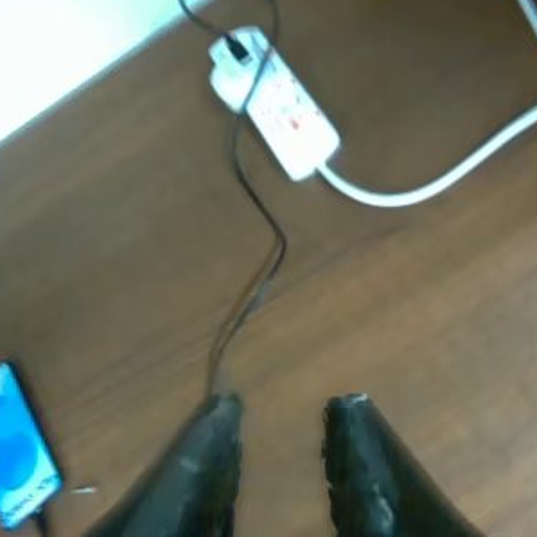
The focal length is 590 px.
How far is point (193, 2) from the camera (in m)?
0.764
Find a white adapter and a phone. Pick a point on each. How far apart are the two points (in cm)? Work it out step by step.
White adapter: at (295, 126), depth: about 62.0 cm
Phone: at (11, 449), depth: about 59.2 cm
Offset across the image: about 44.3 cm
Depth offset = 62.0 - 59.2 = 2.8 cm
Total distance = sqrt(offset across the image^2 + depth offset^2) = sqrt(44.3^2 + 2.8^2) = 44.4 cm
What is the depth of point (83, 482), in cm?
56.4
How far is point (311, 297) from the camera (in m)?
0.568
